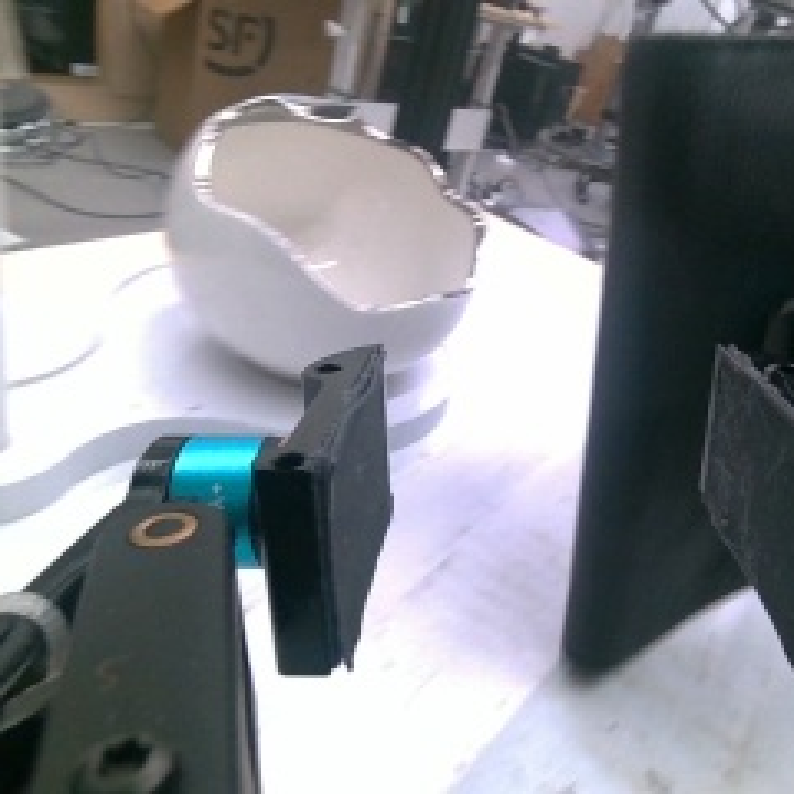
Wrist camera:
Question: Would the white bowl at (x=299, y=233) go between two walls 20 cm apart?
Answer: Yep.

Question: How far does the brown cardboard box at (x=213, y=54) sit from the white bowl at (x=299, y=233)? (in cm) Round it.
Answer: 219 cm.

